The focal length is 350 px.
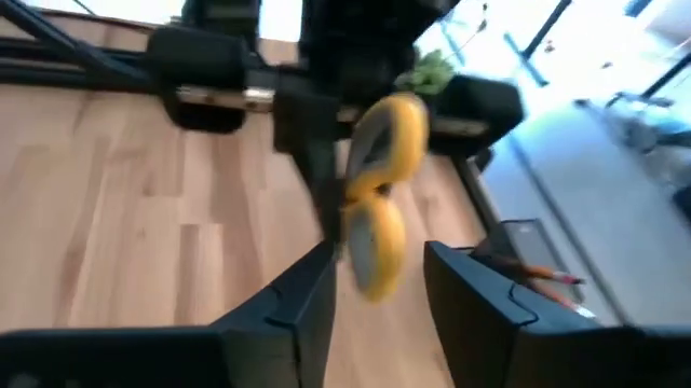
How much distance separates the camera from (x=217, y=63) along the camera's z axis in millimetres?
160

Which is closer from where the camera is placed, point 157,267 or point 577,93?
point 157,267

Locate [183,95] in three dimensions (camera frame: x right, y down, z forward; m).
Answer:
(-0.083, -0.049, 0.171)

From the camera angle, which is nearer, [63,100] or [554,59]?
[63,100]

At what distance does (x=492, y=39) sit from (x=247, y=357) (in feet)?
11.53

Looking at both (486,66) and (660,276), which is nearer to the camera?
(660,276)

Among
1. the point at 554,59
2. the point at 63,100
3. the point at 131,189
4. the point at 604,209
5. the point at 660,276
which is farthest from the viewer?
the point at 554,59

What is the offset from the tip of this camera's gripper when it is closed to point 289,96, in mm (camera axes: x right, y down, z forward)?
(-44, -71, 79)

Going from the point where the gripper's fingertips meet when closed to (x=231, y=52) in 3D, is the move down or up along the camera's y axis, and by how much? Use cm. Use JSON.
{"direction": "up", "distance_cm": 8.5}

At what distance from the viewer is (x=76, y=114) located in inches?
17.59

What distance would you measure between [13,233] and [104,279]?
10.3 cm

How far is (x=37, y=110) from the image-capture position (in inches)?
17.16

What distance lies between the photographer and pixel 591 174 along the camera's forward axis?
220.8 centimetres

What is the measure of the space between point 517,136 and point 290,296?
2465 mm

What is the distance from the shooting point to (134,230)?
0.38 metres

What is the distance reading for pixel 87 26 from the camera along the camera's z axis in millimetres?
549

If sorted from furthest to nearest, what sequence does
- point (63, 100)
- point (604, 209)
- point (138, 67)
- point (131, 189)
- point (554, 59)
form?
1. point (554, 59)
2. point (604, 209)
3. point (138, 67)
4. point (63, 100)
5. point (131, 189)

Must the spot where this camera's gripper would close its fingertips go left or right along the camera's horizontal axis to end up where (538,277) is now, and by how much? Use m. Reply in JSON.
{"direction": "right", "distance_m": 0.186}

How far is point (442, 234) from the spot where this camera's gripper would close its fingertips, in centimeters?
40.2

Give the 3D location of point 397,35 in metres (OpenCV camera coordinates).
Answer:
(0.025, -0.090, 0.196)

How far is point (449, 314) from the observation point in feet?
0.28

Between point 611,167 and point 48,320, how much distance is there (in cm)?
284.5

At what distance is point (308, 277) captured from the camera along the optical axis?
0.254ft

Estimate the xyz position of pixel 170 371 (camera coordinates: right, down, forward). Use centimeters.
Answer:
(-1.9, 1.8, 3.5)

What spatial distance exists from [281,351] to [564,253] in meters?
2.01

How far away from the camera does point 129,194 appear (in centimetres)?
40.3

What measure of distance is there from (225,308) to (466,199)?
1.237 ft
